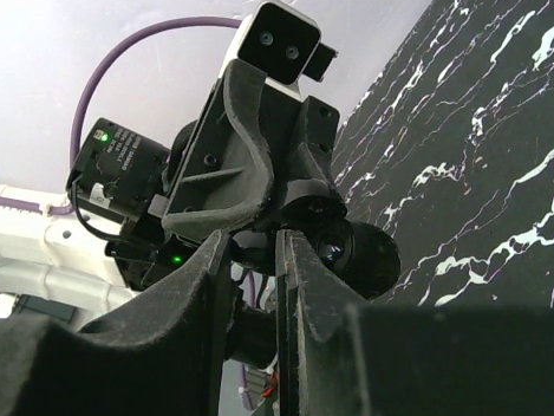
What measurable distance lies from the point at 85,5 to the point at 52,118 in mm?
187

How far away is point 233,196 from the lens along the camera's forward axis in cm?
19.9

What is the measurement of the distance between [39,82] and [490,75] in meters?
0.60

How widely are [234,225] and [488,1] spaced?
41.8 centimetres

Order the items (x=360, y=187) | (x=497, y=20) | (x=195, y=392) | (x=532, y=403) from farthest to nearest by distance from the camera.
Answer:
(x=360, y=187), (x=497, y=20), (x=195, y=392), (x=532, y=403)

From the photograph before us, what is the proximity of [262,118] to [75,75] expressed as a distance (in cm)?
51.2

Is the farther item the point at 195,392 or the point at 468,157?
the point at 468,157

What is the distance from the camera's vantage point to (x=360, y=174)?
1.822ft

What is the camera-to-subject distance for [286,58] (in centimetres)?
28.4

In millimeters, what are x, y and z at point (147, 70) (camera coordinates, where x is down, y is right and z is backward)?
(-197, -186, -657)

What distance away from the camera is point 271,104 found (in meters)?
0.26

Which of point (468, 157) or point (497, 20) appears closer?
point (468, 157)

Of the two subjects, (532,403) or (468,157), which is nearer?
(532,403)

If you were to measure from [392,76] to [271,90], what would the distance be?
37.4cm

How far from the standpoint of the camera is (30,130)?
0.71m

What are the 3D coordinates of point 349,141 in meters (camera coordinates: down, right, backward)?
(-0.091, 0.099, -0.631)

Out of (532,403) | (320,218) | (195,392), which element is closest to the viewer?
(532,403)

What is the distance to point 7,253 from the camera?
40.6 centimetres

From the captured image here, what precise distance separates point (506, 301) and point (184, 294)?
0.27 meters

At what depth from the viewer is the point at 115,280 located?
0.40 meters

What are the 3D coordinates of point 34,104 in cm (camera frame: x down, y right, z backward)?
(-15.5, -36.2, -68.6)

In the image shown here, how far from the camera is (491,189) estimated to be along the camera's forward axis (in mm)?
348

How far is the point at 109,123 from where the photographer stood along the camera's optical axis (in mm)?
305
